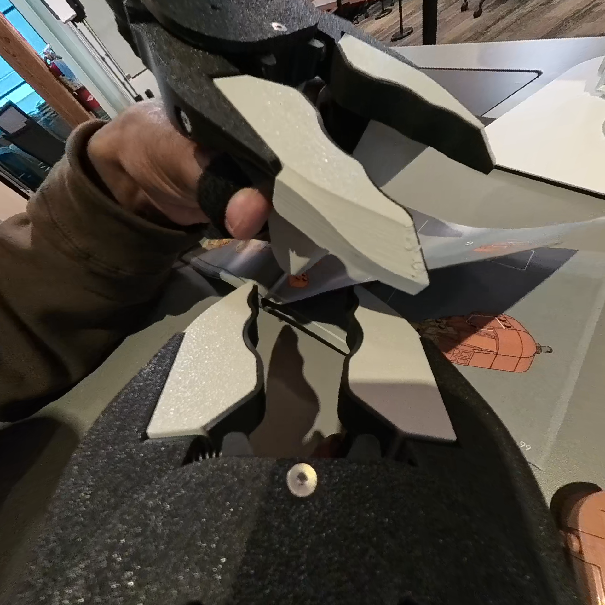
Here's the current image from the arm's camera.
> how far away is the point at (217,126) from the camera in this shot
around 73 millimetres
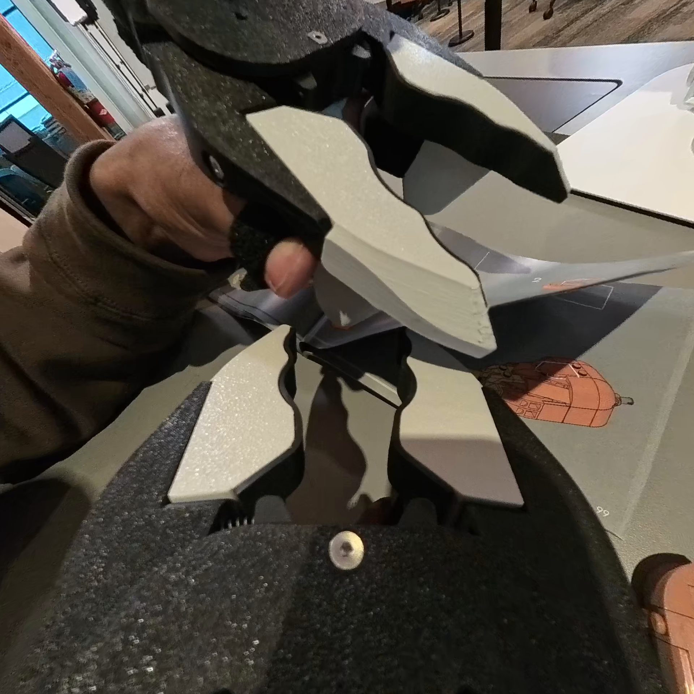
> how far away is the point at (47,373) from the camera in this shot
around 208 millimetres
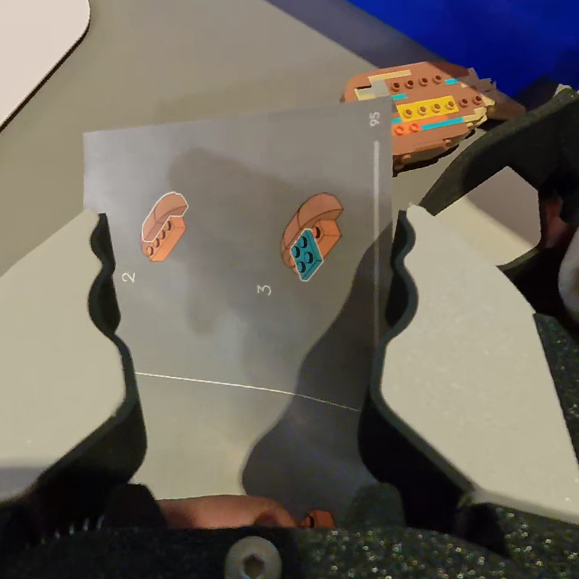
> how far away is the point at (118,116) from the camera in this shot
around 218 millimetres
